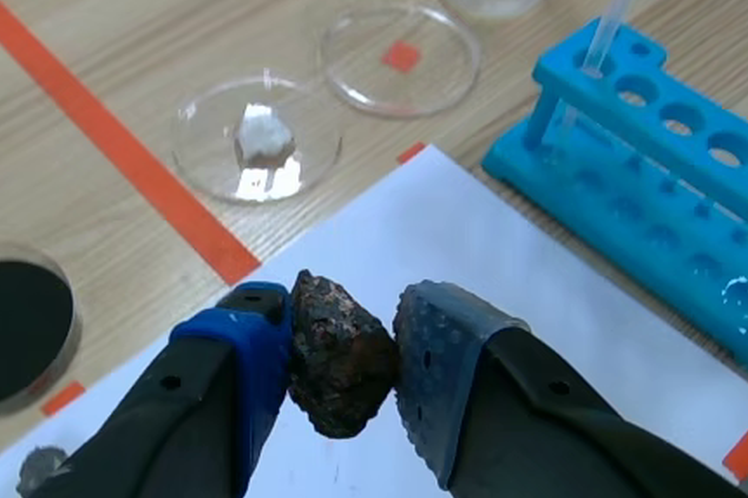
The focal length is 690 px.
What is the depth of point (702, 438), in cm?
28.3
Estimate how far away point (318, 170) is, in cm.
36.0
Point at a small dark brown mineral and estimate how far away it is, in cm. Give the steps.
Pixel: (344, 365)
Edges: (343, 438), (346, 290)
Size in the image = sqrt((346 - 343)^2 + (438 - 290)^2) = 148 px
Real size: about 3.0 cm
Distance from the camera = focal length * real size / size in the image = 690 * 3.0 / 148 = 14.0 cm
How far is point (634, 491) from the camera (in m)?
0.078
